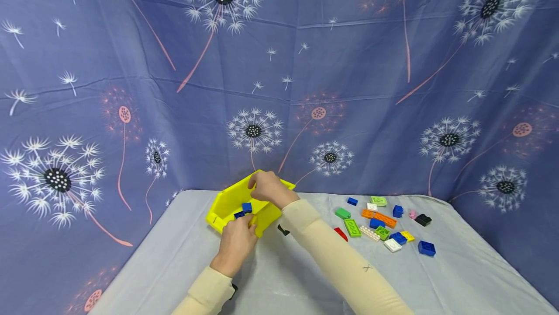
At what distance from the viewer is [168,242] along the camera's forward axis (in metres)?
0.59

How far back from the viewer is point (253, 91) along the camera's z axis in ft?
1.90

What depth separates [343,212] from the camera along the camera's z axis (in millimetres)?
692

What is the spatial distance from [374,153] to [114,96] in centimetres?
73.8

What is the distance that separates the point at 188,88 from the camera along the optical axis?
577 mm

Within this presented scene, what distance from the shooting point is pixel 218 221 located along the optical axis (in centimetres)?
61.0

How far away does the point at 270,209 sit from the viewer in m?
0.60

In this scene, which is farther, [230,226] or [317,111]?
[317,111]

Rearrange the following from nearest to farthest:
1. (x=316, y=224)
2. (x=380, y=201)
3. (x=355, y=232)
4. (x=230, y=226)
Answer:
(x=316, y=224) → (x=230, y=226) → (x=355, y=232) → (x=380, y=201)

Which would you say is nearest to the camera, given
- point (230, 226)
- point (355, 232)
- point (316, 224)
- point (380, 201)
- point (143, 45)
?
point (316, 224)

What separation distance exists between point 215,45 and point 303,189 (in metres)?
0.59

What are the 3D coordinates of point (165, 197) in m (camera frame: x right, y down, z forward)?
(-0.380, 0.155, 0.711)

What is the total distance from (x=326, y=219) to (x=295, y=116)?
1.262 feet

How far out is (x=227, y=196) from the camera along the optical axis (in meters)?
0.65

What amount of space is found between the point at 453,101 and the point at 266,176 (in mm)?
612

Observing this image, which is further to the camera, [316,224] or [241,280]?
[241,280]

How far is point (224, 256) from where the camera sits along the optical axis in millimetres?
419

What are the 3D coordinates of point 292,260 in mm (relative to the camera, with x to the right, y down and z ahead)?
(49, 304, 545)

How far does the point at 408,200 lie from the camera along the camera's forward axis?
0.77m

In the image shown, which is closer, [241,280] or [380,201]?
[241,280]

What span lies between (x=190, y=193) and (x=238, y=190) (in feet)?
0.89

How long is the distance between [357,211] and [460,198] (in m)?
0.40

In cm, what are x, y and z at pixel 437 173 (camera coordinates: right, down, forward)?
(58.8, 6.4, 73.0)
